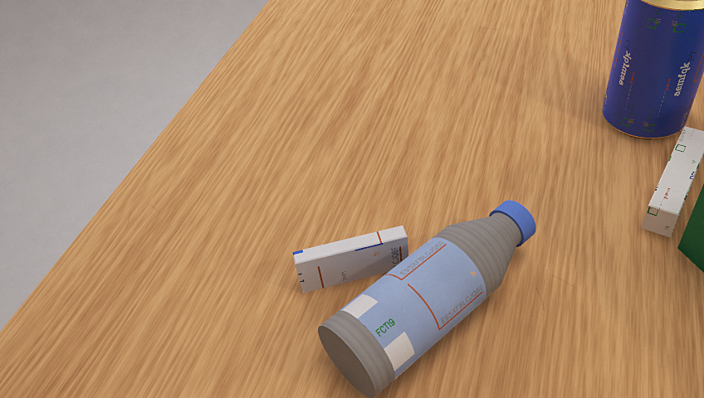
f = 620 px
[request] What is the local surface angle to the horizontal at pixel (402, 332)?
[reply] About 45°
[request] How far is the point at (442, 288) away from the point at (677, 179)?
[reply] About 20.3 cm
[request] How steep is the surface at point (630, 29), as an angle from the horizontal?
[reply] About 90°
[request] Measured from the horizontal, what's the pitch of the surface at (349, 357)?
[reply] About 90°
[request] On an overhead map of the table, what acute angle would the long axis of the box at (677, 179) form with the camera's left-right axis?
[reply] About 56°
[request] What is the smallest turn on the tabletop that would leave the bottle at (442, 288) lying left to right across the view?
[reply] About 41°
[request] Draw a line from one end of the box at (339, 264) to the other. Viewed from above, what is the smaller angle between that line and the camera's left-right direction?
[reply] About 13°
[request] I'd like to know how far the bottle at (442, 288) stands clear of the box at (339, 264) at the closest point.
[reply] About 1.3 cm
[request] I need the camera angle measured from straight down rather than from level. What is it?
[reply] About 45°
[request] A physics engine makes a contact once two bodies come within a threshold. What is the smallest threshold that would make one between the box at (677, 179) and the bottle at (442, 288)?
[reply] About 8.1 cm
